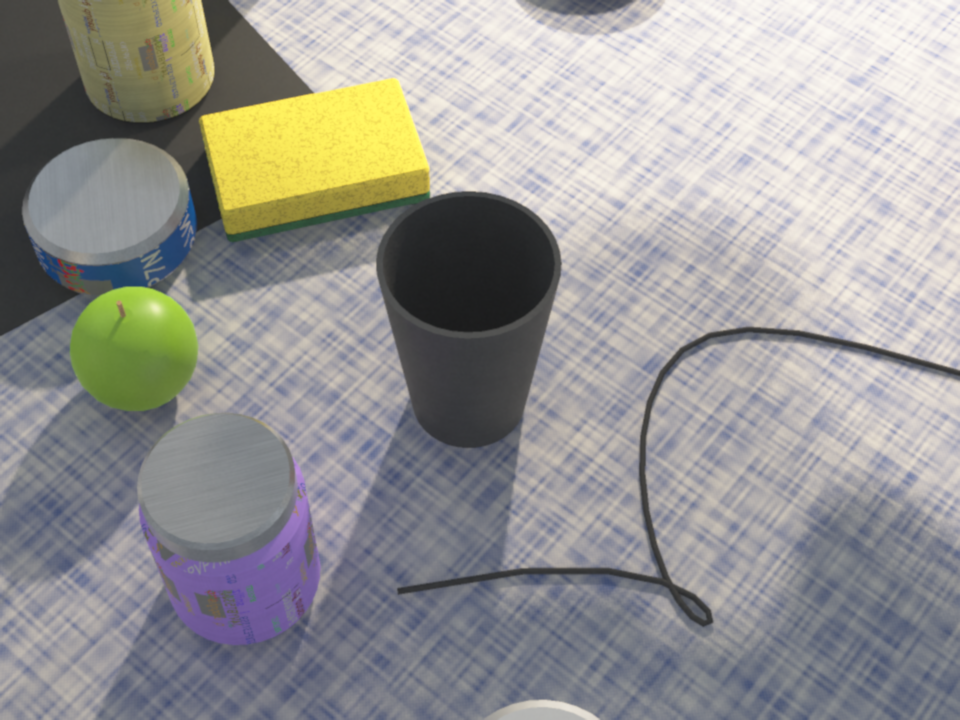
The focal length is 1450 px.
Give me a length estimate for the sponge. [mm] approx. 111 mm
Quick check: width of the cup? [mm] approx. 74 mm
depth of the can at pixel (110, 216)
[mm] approx. 737 mm
